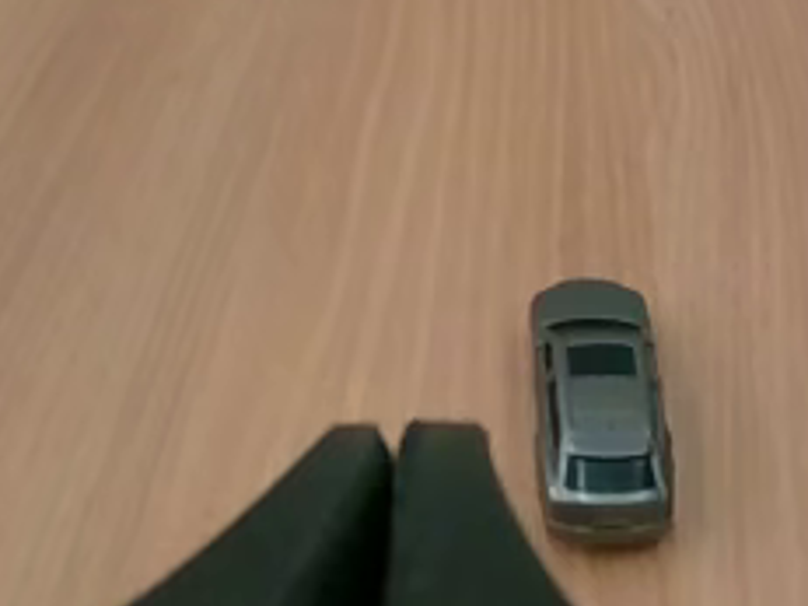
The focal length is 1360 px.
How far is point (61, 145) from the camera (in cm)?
37.7
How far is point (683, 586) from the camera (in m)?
0.256
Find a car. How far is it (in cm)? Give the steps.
Location: (603, 425)
Endpoints: (542, 412), (664, 408)
Size in the image = sqrt((664 - 542)^2 + (412 - 408)^2) = 122 px
Actual size ≈ 2.4 cm
Distance = focal length * actual size / size in the image = 1360 * 2.4 / 122 = 26.8 cm
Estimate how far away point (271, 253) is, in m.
0.337
